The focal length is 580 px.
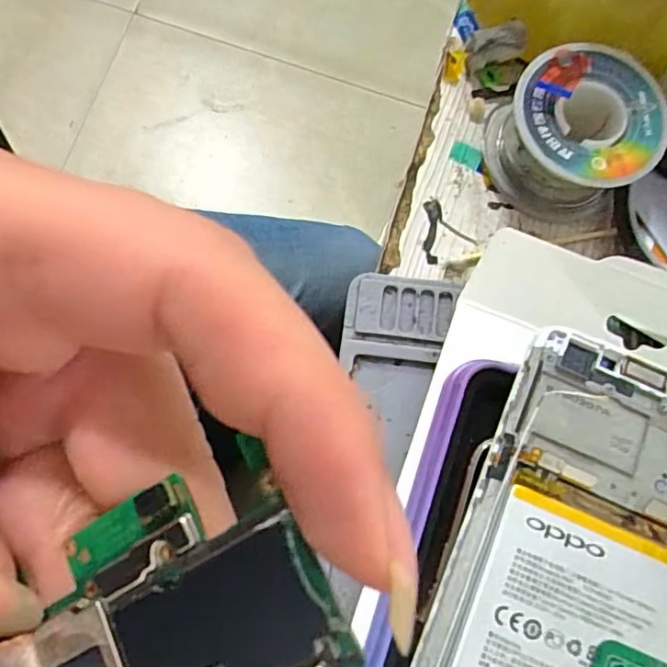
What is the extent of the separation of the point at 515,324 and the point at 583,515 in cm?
6.5

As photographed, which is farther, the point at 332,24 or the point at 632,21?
the point at 332,24

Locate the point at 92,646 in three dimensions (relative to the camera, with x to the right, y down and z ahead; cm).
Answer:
(-3.7, 4.8, 8.8)

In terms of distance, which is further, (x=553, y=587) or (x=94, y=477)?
(x=553, y=587)

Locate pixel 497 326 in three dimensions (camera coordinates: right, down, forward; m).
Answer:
(0.056, -0.002, 0.201)

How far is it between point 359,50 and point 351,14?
70mm

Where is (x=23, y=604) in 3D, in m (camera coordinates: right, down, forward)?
(-0.049, 0.043, 0.091)

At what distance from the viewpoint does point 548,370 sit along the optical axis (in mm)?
176

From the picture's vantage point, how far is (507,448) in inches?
6.67

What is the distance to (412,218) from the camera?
222 millimetres

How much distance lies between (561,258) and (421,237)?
51 millimetres

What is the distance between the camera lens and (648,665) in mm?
160

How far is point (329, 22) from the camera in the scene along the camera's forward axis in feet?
3.96

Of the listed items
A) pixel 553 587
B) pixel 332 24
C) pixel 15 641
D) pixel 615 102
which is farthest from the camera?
pixel 332 24

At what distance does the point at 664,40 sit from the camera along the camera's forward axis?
0.743 feet

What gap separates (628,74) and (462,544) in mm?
175

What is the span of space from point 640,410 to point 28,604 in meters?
0.17

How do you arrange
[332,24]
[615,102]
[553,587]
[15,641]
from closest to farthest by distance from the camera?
1. [15,641]
2. [553,587]
3. [615,102]
4. [332,24]

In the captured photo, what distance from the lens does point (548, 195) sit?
22.3cm

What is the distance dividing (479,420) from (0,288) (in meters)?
0.14

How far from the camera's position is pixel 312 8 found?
1210 mm

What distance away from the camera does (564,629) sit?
16.0 cm

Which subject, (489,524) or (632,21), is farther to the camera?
(632,21)
